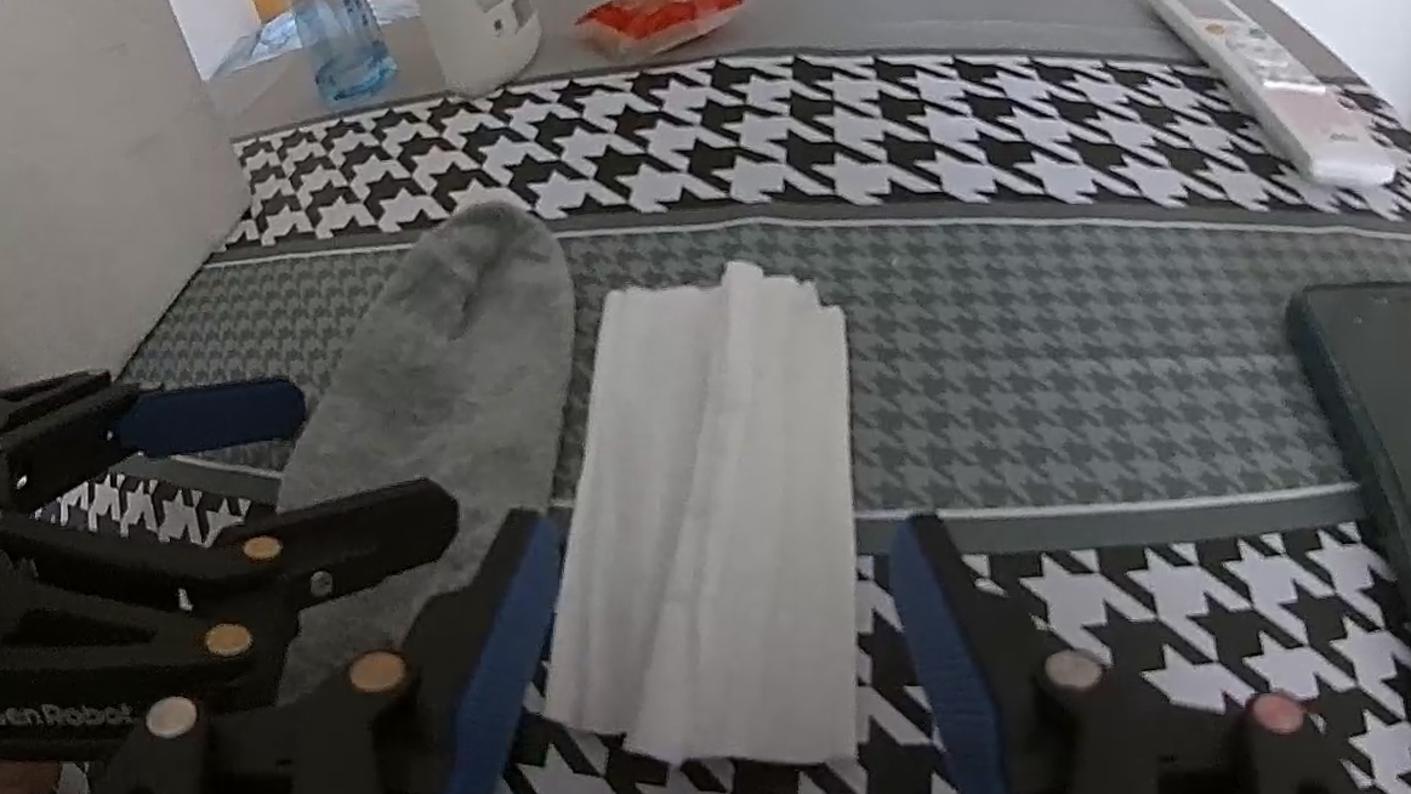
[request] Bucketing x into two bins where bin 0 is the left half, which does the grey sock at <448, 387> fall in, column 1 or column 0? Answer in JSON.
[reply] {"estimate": "column 0"}
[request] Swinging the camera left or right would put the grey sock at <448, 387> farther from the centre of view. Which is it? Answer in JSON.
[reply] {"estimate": "right"}
